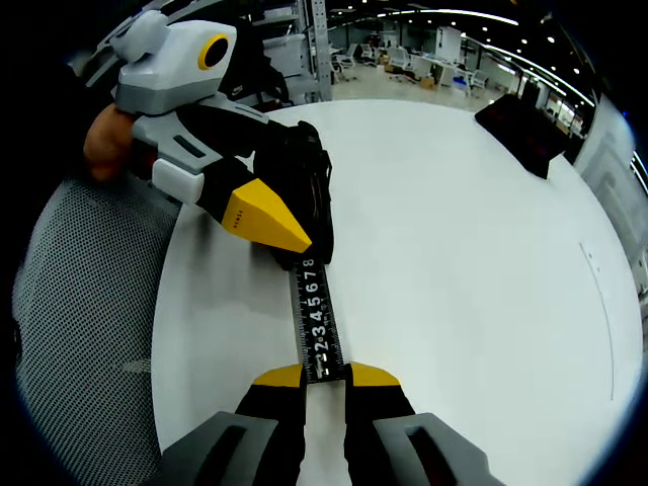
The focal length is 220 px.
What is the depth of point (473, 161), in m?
0.229
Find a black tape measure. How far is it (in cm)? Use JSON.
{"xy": [322, 361], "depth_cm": 10.8}
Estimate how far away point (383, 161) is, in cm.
22.7
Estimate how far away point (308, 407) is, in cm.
11.3
